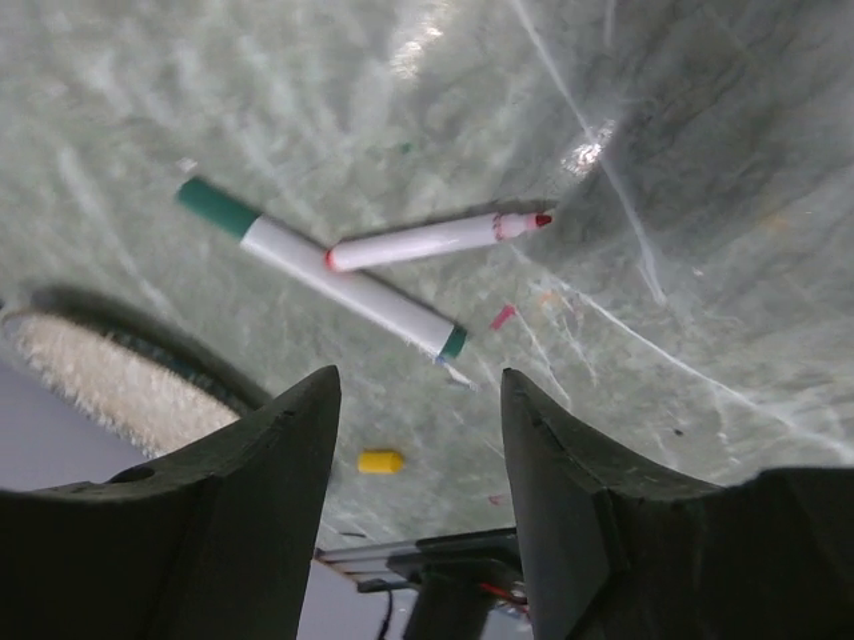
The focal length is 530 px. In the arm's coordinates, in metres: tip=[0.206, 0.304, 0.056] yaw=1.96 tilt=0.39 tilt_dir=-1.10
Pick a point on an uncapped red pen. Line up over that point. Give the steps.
Uncapped red pen: at (434, 242)
Where the gripper would land: (477, 267)
Offset right in the picture ~ -0.012 m
Offset up in the picture ~ 0.013 m
Picture right, in the arm's axes = (cos(yaw), sin(yaw)) = (cos(1.96), sin(1.96)) = (-0.379, 0.925)
Picture up, in the arm's axes = (-sin(yaw), cos(yaw)) = (-0.925, -0.379)
Move = offset right * picture right + offset up * picture up = -0.012 * (-0.379, 0.925) + 0.013 * (-0.925, -0.379) = (-0.007, -0.016) m
Goal = tip + move = (0.206, 0.304) + (-0.007, -0.016) = (0.199, 0.288) m
Length of the move = sqrt((-0.007)**2 + (-0.016)**2) = 0.017 m
Already lined up (within 0.02 m)? 0.017 < 0.02, so yes
